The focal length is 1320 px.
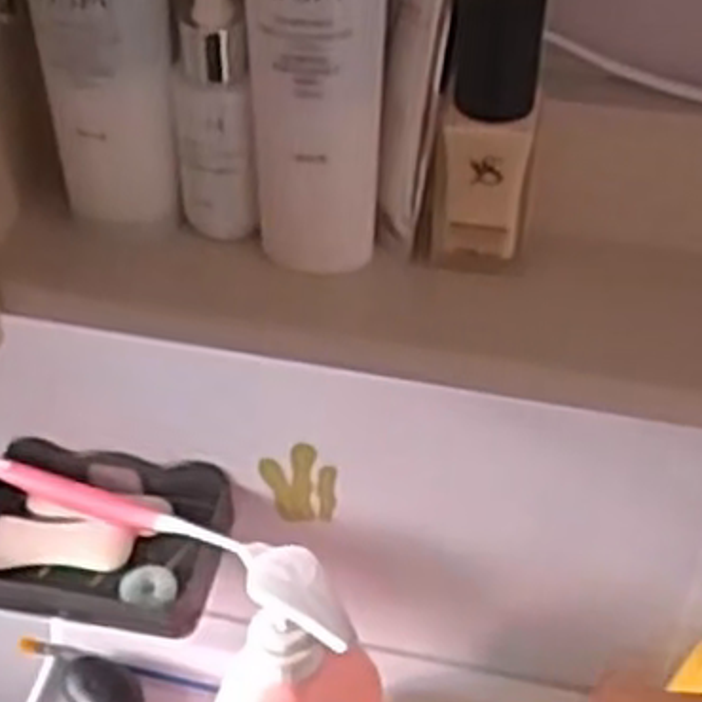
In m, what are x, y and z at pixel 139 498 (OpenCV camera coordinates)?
(-0.115, 0.080, 0.705)

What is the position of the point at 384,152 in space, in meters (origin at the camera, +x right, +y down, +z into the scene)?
(0.011, -0.070, 0.488)

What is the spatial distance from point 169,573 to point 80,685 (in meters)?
0.128

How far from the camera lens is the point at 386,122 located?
0.481 m

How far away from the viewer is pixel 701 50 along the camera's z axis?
48.6cm

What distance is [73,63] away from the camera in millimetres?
468

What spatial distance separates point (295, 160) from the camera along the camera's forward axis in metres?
0.464

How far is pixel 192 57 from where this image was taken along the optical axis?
0.471 meters

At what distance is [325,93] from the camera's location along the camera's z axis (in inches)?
17.68

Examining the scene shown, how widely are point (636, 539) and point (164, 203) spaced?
1.056 feet

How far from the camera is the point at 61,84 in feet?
1.560

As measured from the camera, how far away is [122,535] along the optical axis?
0.689 m

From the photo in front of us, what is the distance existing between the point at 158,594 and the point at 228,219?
0.789 feet

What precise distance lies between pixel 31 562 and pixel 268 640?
0.157m

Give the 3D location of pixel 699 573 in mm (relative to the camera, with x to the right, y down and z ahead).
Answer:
(175, 113, 669)

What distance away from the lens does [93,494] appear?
70.4 cm

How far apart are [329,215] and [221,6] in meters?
0.081
